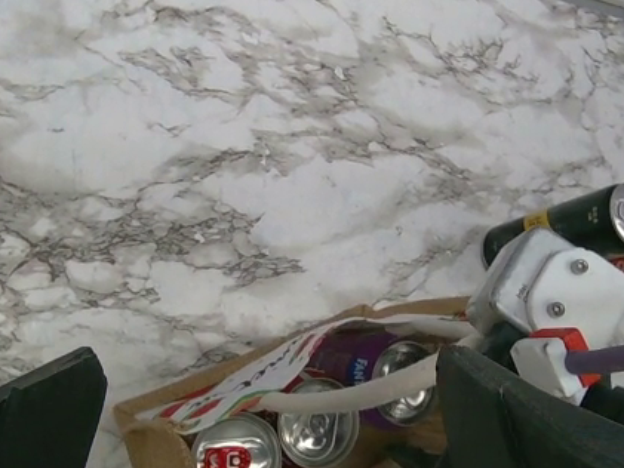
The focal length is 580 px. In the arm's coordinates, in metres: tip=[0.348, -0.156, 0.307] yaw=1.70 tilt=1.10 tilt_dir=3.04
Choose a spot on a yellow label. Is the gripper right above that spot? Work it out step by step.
Yellow label: pixel (540, 215)
Spot straight below the gripper: (118, 377)
Gap right in the image ≈ 0.337 m
Gap up in the image ≈ 0.139 m
Image right, in the arm's axes = (cos(yaw), sin(yaw)) = (cos(1.70), sin(1.70)) = (-0.129, 0.992)
Image up, in the arm's axes = (-sin(yaw), cos(yaw)) = (-0.992, -0.129)
Move = gap right × image right + gap up × image up = 0.337 × (-0.129, 0.992) + 0.139 × (-0.992, -0.129) = (-0.181, 0.316) m
New position = tip + move = (0.348, -0.156) + (-0.181, 0.316) = (0.167, 0.160) m
Length of the move = √((-0.181)² + 0.316²) = 0.364 m
Lined up (within 0.02 m)? 0.364 ≥ 0.02, so no
